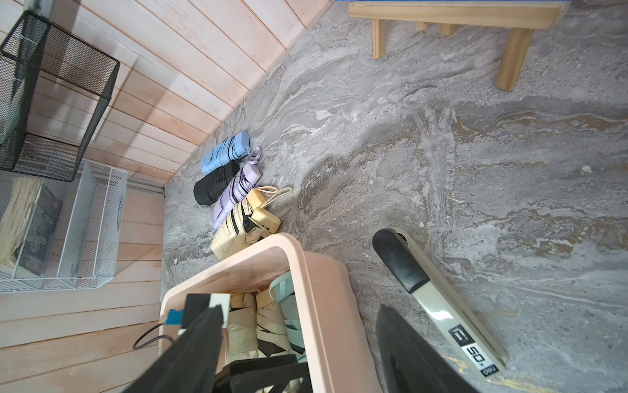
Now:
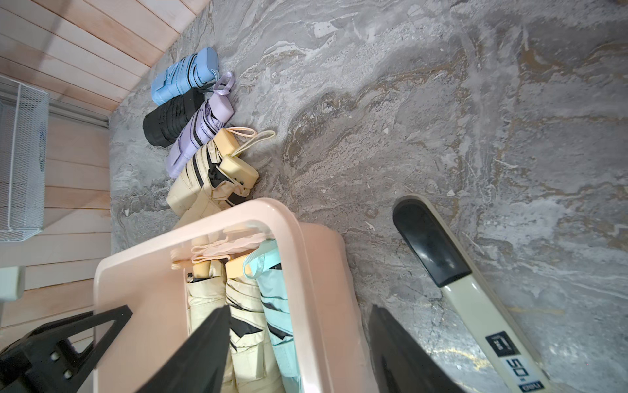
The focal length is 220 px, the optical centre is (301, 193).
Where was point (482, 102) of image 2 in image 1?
[433, 158]
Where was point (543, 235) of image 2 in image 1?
[490, 251]
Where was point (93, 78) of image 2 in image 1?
[158, 158]
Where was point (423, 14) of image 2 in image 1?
[387, 102]
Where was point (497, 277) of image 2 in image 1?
[463, 288]
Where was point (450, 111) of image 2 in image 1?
[413, 165]
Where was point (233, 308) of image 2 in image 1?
[261, 332]
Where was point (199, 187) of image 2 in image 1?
[235, 234]
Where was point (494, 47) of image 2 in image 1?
[435, 121]
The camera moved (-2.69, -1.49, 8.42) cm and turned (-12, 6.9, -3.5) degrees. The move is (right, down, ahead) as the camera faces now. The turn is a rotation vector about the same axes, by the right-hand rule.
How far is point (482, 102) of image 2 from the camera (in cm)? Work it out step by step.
In image 1: (433, 158)
Lens distortion: small
With the camera's turn undone = (433, 158) rotated by (12, -6.9, 3.5) degrees = (408, 120)
Disparity in x = 408 - 482 = -74 px
Pixels from centre = 408 - 301 = 107 px
Depth = (focal length * move right - pixels from centre * move ahead) / disparity = (220 * (-2.69) - 107 * 8.42) / (-74) = (-591.8 - 900.94) / (-74) = -1492.74 / (-74) = 20.2 cm
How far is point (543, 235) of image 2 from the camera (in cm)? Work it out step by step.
In image 1: (490, 251)
Lens distortion: small
With the camera's turn undone = (490, 251) rotated by (12, -6.9, 3.5) degrees = (441, 210)
Disparity in x = 441 - 543 = -102 px
Pixels from centre = 441 - 301 = 140 px
Depth = (focal length * move right - pixels from centre * move ahead) / disparity = (220 * (-2.69) - 140 * 8.42) / (-102) = (-591.8 - 1178.8) / (-102) = -1770.6 / (-102) = 17.4 cm
